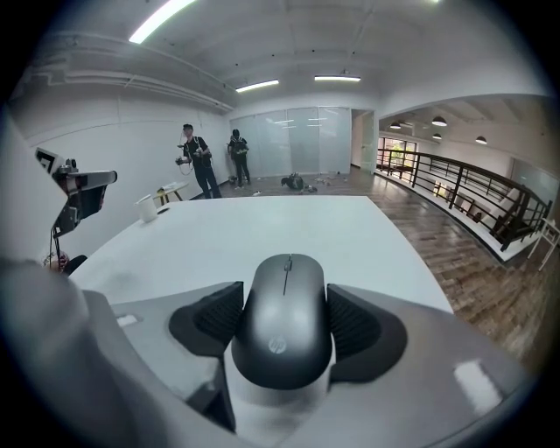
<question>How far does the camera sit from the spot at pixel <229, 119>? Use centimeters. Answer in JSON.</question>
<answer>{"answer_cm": 366.7}</answer>
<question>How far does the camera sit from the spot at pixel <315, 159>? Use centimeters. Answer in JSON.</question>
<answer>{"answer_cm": 406.4}</answer>
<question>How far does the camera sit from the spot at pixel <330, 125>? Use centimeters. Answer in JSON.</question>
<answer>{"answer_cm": 343.4}</answer>
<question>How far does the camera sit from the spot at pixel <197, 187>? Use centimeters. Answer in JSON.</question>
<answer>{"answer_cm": 305.2}</answer>
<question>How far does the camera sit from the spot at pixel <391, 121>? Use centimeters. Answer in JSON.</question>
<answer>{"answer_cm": 306.5}</answer>
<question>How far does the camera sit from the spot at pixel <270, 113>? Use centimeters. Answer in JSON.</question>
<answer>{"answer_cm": 347.5}</answer>
